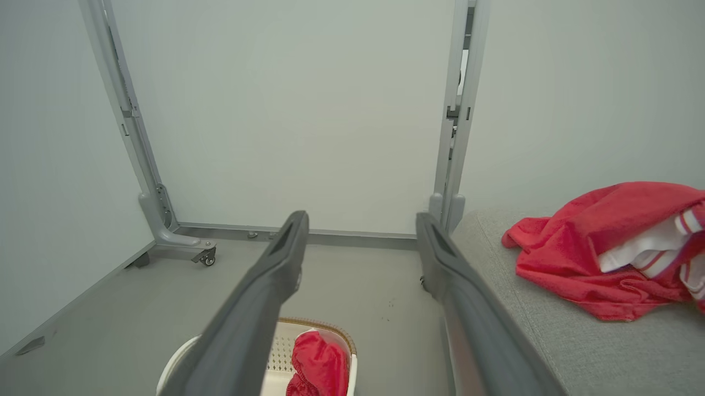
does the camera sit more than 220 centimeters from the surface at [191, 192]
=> no
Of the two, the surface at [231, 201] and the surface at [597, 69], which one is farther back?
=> the surface at [231, 201]
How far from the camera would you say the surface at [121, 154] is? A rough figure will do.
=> approximately 76 centimeters
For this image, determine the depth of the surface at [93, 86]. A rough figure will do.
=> approximately 67 centimeters
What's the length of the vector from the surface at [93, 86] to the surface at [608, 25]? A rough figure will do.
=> approximately 130 centimeters
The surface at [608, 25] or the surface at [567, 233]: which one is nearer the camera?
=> the surface at [567, 233]
